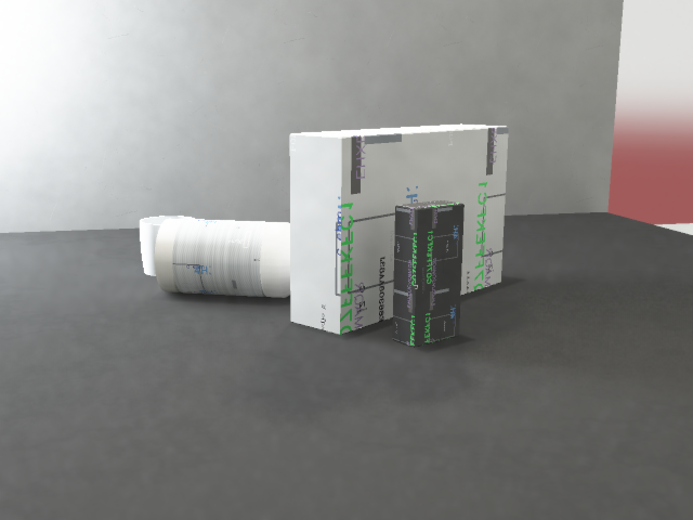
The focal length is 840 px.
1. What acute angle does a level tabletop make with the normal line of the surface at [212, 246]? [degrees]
28°
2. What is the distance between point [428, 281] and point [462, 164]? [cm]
15.1 cm
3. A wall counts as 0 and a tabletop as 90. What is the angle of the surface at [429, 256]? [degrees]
0°
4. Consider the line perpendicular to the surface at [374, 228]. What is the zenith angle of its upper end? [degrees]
90°
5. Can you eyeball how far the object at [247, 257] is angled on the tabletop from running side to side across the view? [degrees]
9°
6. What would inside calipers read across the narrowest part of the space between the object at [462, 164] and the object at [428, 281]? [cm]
3.4 cm
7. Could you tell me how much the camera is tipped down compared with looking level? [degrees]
12°
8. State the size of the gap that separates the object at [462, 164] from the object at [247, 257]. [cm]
1.0 cm
